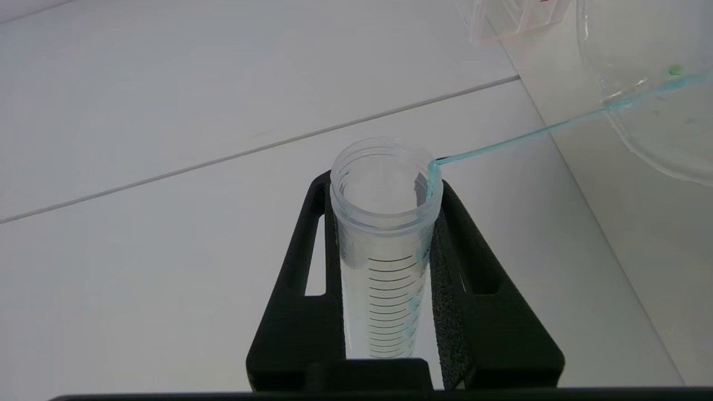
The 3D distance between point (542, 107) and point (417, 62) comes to 5.8 inches.
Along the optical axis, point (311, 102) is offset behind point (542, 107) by 2.4 inches.
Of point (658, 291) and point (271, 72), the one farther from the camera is point (271, 72).
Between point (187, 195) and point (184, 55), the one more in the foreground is point (187, 195).
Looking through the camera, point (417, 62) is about 16.7 inches away.
